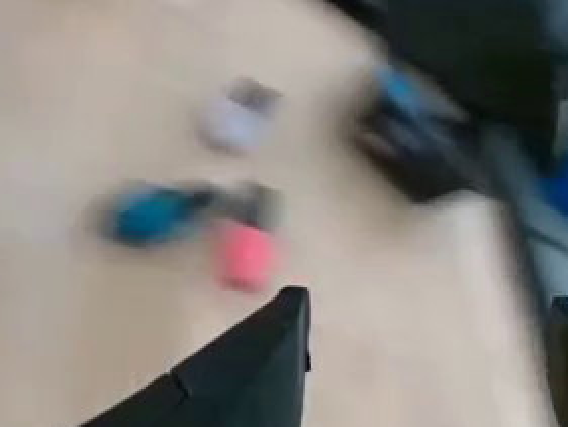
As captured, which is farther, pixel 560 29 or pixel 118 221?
pixel 118 221

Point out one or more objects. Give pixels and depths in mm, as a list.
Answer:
- pink bottle (247,260): 316 mm
- teal bottle (158,213): 294 mm

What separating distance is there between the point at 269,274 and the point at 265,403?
0.26 meters

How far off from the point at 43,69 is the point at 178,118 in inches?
2.78

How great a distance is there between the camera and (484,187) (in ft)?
1.46

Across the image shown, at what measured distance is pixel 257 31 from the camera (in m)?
0.45

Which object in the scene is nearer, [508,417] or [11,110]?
[11,110]

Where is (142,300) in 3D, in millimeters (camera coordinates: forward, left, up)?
(284, 59, -37)

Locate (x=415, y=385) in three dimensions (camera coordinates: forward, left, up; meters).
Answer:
(0.367, -0.076, -0.098)

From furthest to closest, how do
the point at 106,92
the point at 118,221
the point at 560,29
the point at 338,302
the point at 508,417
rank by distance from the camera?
the point at 508,417 → the point at 338,302 → the point at 106,92 → the point at 118,221 → the point at 560,29

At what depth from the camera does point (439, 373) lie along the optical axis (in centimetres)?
38.7

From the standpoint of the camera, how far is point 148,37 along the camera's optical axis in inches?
14.64

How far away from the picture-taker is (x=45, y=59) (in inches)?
12.47

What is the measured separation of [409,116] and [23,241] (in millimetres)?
261

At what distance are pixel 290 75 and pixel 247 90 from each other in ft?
0.17

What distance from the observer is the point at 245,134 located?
1.208 feet

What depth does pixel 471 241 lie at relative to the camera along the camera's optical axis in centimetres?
49.4

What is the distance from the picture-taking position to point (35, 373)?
241 mm
